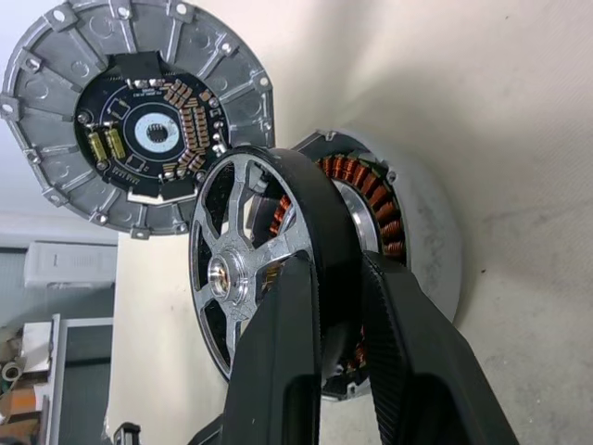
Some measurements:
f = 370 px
**How long would a straight line from the lid located at (x=140, y=120) to the surface at (x=240, y=229) be?**
57 mm

**Tell me: the lid located at (x=140, y=120) or the surface at (x=490, y=79), which is nearer the camera?**
the surface at (x=490, y=79)

**Tell me: the surface at (x=379, y=402) or the surface at (x=546, y=422), which is nearer the camera?**
the surface at (x=379, y=402)

